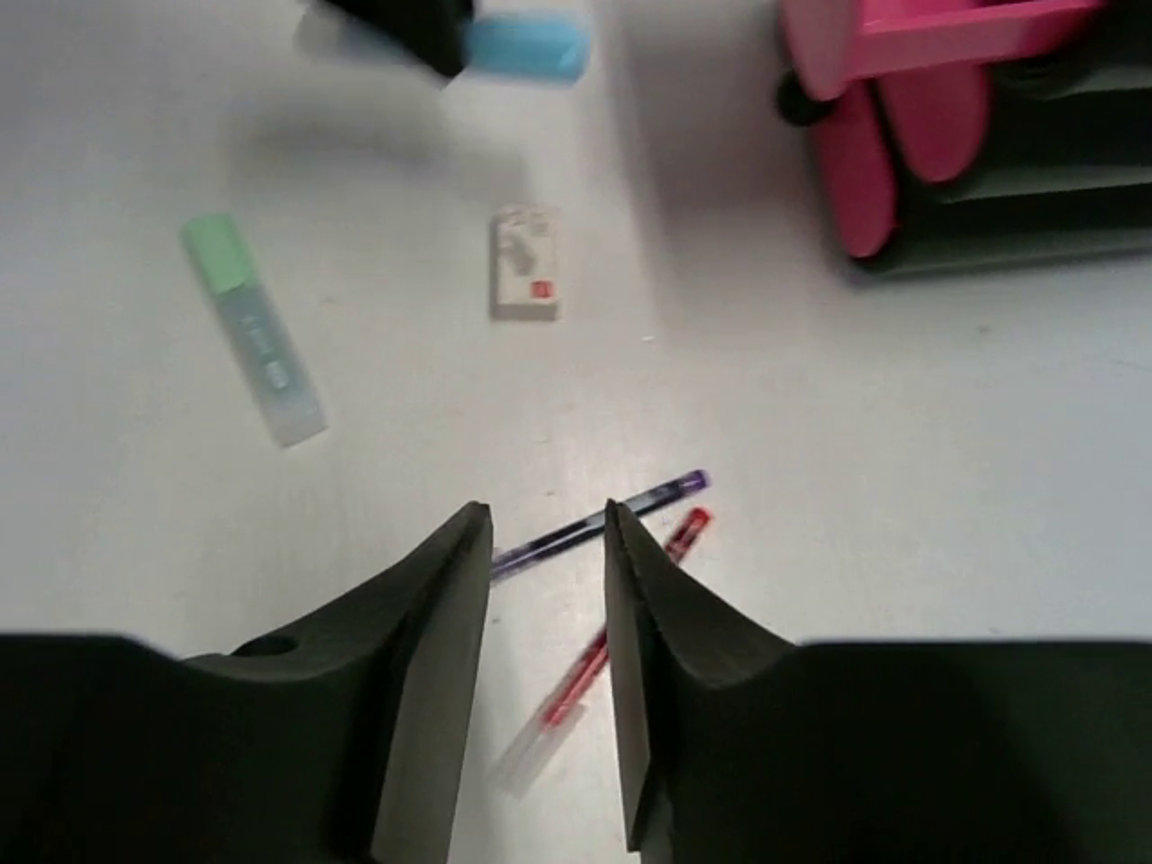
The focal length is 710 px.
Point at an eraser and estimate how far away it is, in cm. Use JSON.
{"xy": [524, 263], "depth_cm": 33.1}
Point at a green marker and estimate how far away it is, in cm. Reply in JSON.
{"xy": [252, 328], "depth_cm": 31.7}
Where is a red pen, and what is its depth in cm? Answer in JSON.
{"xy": [576, 681], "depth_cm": 29.1}
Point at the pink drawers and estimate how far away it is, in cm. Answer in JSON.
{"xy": [900, 108], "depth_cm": 30.1}
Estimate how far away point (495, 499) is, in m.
0.313
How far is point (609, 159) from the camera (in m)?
0.371
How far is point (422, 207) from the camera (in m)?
0.352
